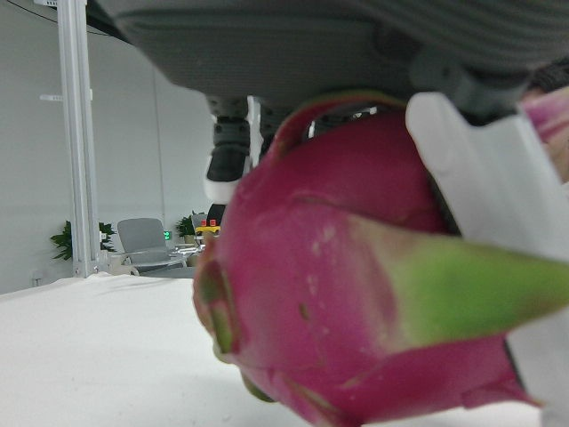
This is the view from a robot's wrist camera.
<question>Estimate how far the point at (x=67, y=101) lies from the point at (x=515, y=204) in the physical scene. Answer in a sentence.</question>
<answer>As the crow flies, the point at (x=515, y=204) to the point at (x=67, y=101) is 27.6in.</answer>
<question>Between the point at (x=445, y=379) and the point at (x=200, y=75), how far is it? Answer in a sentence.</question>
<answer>As the crow flies, the point at (x=200, y=75) to the point at (x=445, y=379) is 3.3in.</answer>
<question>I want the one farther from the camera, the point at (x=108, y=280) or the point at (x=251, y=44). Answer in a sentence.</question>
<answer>Of the pair the point at (x=108, y=280) and the point at (x=251, y=44), the one farther out is the point at (x=108, y=280).</answer>
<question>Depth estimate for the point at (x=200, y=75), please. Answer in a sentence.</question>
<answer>In this image, the depth of the point at (x=200, y=75) is roughly 3.5in.</answer>
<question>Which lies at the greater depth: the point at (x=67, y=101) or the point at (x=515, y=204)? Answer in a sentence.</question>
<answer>Of the point at (x=67, y=101) and the point at (x=515, y=204), the one farther from the camera is the point at (x=67, y=101).</answer>
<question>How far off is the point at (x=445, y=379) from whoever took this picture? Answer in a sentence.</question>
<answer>The picture puts the point at (x=445, y=379) at a depth of 3.4in.</answer>
